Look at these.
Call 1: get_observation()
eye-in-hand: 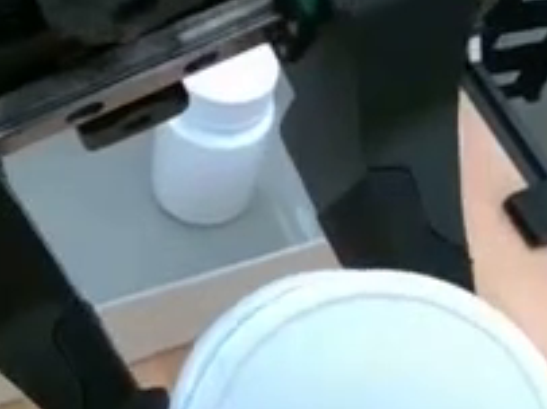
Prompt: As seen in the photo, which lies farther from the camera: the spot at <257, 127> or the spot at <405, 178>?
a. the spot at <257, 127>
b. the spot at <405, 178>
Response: a. the spot at <257, 127>

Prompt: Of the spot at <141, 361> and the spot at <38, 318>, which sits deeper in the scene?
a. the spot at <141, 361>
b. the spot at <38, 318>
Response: a. the spot at <141, 361>

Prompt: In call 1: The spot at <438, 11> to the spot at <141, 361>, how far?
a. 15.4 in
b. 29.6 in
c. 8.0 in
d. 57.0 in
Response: c. 8.0 in

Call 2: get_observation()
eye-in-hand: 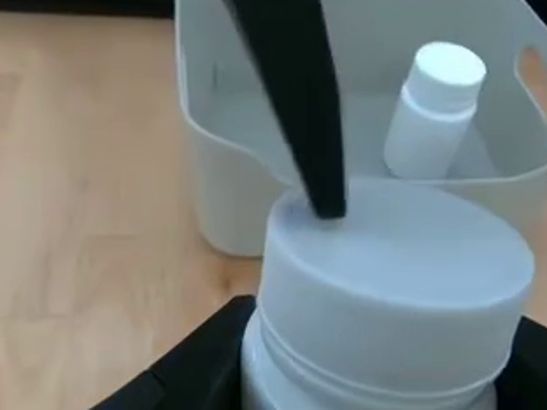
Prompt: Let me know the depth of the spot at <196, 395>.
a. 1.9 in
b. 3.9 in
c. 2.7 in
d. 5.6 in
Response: c. 2.7 in

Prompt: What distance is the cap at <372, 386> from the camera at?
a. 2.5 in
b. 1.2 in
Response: a. 2.5 in

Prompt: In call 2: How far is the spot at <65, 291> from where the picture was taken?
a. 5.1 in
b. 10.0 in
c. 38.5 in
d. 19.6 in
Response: b. 10.0 in

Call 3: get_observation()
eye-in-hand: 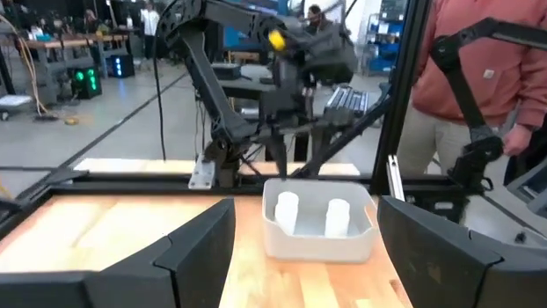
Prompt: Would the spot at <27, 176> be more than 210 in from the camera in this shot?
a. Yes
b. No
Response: b. No

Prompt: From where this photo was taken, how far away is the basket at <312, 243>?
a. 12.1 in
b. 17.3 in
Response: b. 17.3 in

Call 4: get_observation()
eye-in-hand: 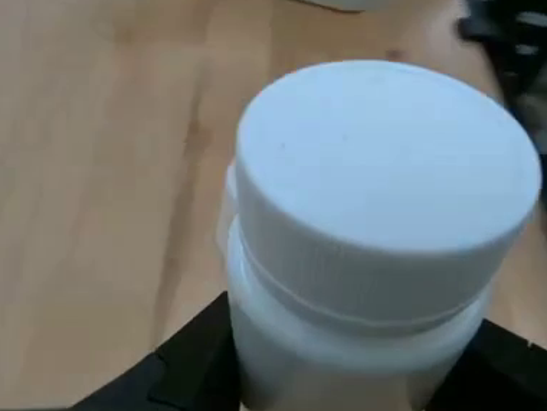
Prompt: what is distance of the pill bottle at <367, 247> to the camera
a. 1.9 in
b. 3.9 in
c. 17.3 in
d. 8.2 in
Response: a. 1.9 in

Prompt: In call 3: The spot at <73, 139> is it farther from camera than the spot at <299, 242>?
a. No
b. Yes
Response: b. Yes

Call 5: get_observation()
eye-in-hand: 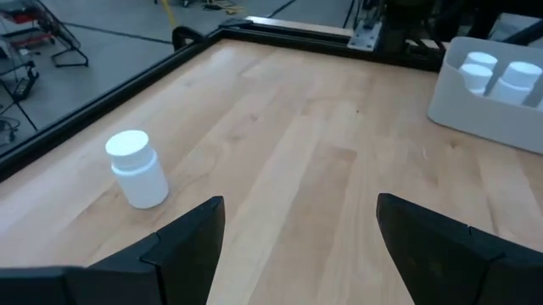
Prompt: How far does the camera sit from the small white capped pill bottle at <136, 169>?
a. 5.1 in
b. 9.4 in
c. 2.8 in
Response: b. 9.4 in

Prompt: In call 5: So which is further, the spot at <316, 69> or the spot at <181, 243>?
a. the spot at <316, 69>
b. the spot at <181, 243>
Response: a. the spot at <316, 69>

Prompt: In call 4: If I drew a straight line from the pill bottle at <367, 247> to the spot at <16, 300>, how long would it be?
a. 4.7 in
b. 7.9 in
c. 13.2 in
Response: b. 7.9 in

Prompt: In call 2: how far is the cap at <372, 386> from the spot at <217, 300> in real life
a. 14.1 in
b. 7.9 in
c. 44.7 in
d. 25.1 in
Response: b. 7.9 in

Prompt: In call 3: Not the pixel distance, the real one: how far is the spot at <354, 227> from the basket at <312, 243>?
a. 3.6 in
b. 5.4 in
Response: b. 5.4 in

